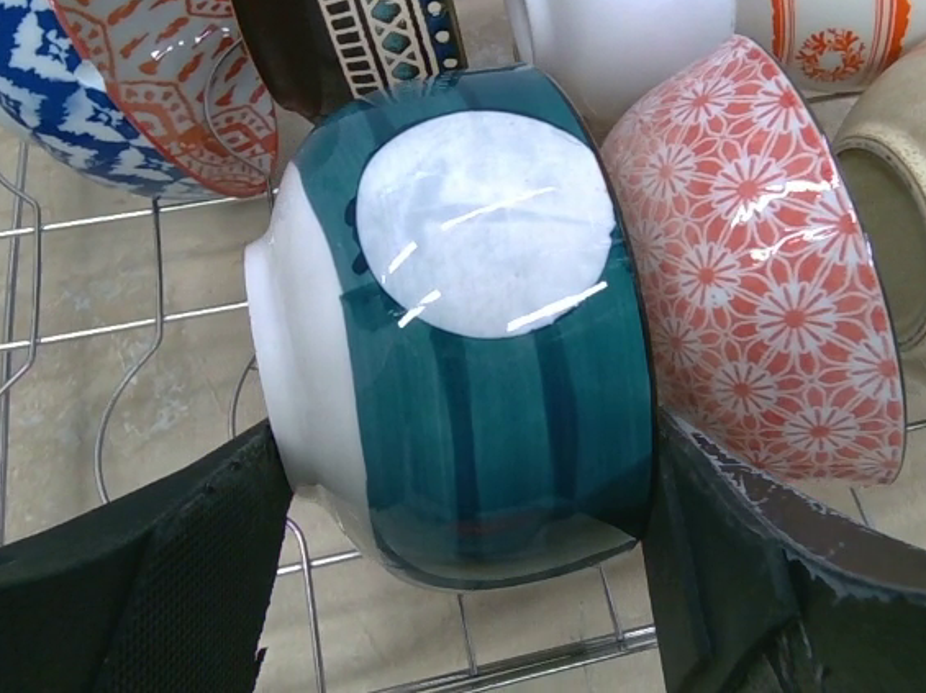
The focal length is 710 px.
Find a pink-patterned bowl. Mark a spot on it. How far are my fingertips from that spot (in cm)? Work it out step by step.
Where the fingertips would meet: at (478, 425), depth: about 14.8 cm
Pink-patterned bowl: at (777, 361), depth: about 13.2 cm
Forward = object depth - fingertip depth = 13.2 - 14.8 = -1.6 cm
Right of the fingertips: about 5.7 cm
Down from the fingertips: about -1.5 cm
Distance = sqrt(forward^2 + right^2 + down^2) = sqrt((-1.6)^2 + 5.7^2 + (-1.5)^2) = 6.1 cm
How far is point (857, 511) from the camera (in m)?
0.241
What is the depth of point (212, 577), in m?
0.099
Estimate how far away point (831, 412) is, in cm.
13.4
